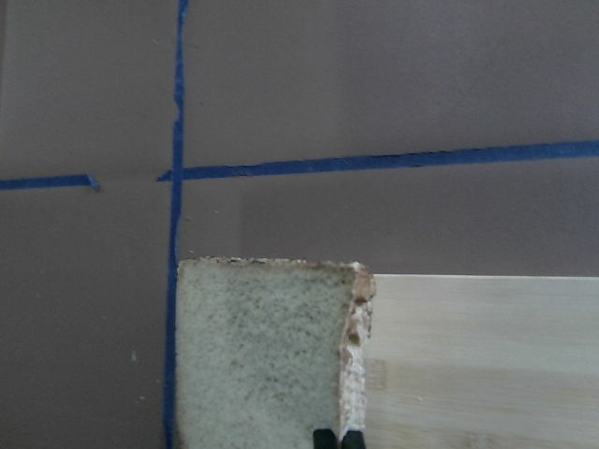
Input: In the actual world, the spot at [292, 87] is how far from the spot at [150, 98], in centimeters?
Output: Approximately 12.7 cm.
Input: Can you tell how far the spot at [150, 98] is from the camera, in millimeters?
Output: Approximately 369 mm.
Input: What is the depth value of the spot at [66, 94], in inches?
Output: Approximately 15.6 in.
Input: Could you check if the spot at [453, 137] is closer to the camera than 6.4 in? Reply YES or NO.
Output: NO.
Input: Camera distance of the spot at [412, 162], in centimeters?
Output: Approximately 30.0 cm.
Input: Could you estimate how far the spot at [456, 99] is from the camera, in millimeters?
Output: Approximately 296 mm.
